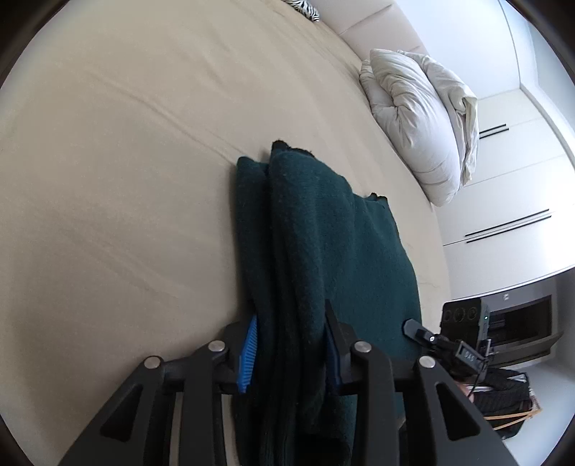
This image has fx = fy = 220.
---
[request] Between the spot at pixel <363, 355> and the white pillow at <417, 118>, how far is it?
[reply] about 68.8 cm
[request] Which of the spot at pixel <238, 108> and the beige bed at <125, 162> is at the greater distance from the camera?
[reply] the spot at pixel <238, 108>
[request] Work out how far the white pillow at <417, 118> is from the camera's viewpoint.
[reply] about 48.3 cm
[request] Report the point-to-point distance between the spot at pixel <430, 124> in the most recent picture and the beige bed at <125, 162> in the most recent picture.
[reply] about 73.7 cm
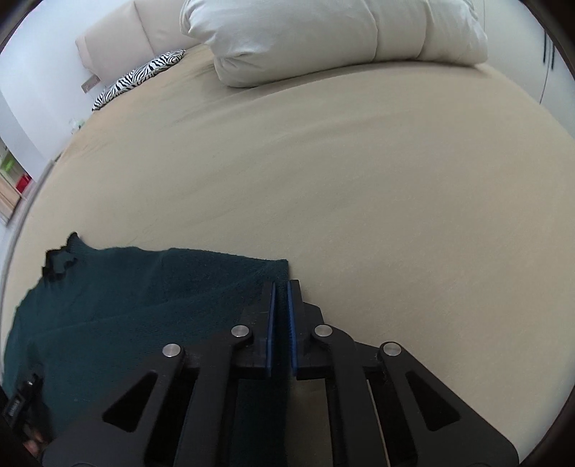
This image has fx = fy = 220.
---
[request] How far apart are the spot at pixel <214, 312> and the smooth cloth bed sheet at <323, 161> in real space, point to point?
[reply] about 17.0 cm
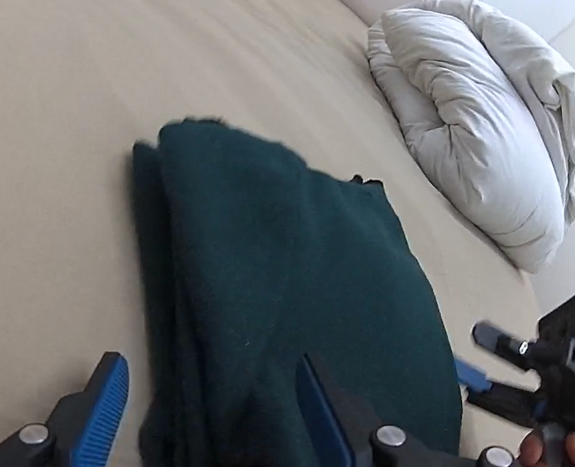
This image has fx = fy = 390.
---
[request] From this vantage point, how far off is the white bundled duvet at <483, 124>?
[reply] about 59.3 cm
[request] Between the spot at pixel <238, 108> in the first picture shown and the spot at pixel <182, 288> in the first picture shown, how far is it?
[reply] about 14.7 cm
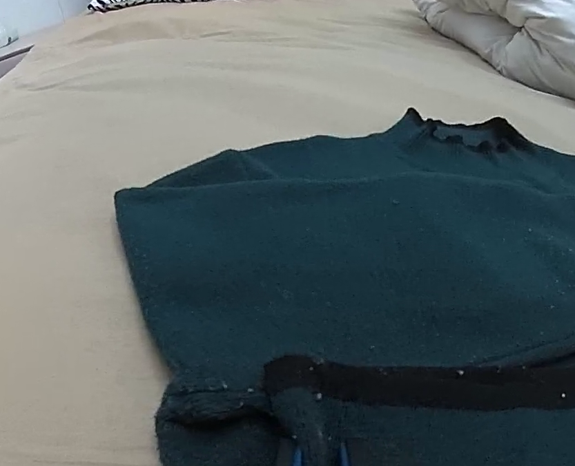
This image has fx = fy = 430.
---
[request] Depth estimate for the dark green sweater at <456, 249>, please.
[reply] about 18.5 cm
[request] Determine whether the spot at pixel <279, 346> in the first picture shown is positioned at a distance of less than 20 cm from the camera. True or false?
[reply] true
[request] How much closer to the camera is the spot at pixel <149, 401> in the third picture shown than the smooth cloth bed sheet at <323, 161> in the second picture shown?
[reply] 8.4 cm
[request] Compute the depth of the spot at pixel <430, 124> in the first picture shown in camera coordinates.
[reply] about 48.7 cm
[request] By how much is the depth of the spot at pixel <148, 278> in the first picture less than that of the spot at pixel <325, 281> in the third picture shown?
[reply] 10.0 cm
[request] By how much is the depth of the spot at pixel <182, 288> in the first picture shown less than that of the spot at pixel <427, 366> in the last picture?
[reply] 4.1 cm
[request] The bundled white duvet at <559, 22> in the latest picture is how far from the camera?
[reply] about 45.0 cm
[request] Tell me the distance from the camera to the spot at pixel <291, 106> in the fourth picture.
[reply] about 34.8 cm
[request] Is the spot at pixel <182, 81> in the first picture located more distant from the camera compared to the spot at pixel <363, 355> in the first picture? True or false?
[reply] true
